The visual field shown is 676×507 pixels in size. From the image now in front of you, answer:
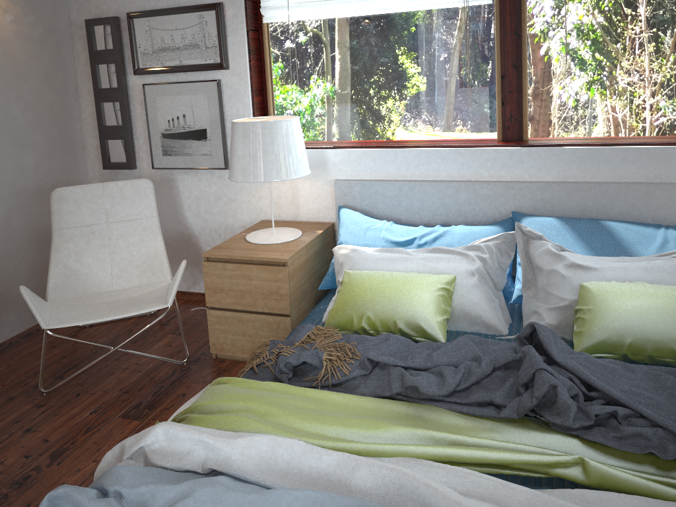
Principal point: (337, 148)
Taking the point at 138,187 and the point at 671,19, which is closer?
the point at 671,19

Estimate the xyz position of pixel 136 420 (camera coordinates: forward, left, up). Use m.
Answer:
(2.25, 0.79, -1.06)

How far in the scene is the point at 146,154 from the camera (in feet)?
11.3

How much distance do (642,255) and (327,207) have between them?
59.1 inches

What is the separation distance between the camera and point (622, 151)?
2571 mm

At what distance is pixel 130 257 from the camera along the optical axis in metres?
2.98

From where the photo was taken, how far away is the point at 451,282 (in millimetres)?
2242

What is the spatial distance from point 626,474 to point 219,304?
1805 mm

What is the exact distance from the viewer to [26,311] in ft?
10.4

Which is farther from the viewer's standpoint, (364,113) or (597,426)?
(364,113)

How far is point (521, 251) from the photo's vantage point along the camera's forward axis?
91.0 inches

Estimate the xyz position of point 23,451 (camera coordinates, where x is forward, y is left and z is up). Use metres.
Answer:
(2.09, 1.14, -1.10)

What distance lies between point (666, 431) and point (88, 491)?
1326 mm

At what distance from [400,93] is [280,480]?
2.02 meters

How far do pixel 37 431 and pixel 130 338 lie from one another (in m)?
0.46

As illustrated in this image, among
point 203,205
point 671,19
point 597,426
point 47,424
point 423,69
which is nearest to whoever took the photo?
point 597,426

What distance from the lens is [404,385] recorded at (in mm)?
1630

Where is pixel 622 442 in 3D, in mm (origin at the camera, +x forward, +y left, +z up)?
(1362, -672, -694)

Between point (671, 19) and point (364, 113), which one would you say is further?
point (364, 113)

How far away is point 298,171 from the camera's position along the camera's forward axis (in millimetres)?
2701

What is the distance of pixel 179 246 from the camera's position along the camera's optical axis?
11.3 feet

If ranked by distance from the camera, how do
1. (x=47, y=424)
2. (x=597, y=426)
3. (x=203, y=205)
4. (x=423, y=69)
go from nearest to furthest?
1. (x=597, y=426)
2. (x=47, y=424)
3. (x=423, y=69)
4. (x=203, y=205)

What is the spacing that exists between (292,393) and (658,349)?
1.16 m
